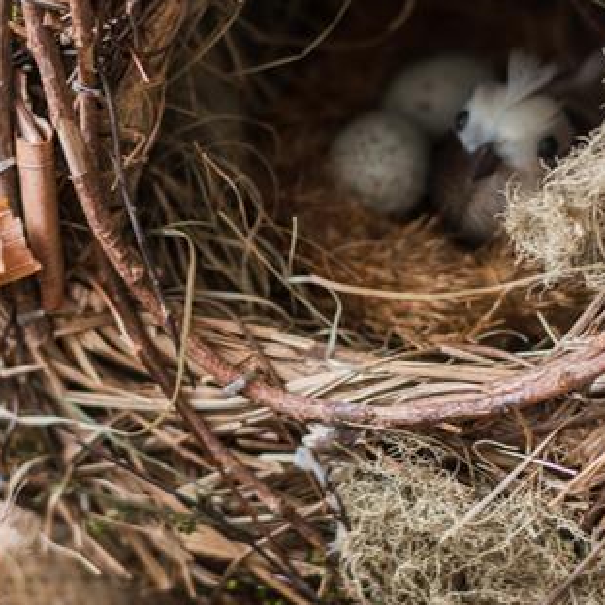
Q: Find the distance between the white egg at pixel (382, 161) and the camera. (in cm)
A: 59.6 centimetres
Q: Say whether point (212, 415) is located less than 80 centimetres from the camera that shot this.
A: yes
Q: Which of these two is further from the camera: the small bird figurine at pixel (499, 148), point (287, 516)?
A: the small bird figurine at pixel (499, 148)
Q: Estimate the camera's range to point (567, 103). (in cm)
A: 60.2 centimetres
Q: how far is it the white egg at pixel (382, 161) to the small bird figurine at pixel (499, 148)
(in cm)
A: 3.1 centimetres
